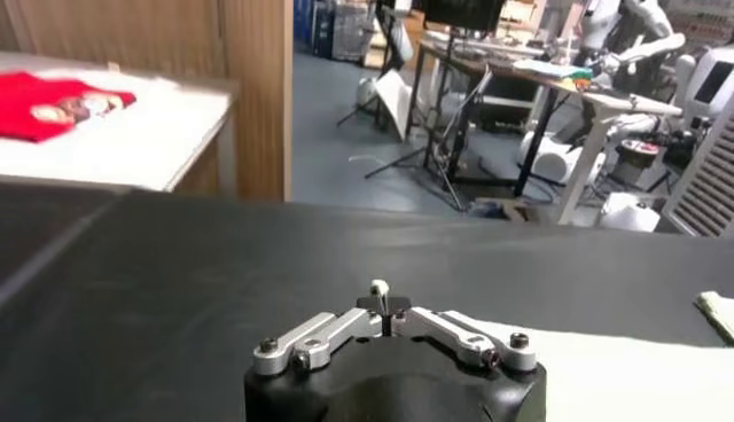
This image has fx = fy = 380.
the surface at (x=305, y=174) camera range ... 2.36 m
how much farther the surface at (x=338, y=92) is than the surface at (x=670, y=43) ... 2.11 m
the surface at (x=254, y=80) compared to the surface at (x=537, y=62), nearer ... The surface at (x=254, y=80)
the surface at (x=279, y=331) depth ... 0.28 m
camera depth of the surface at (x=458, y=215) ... 2.15 m
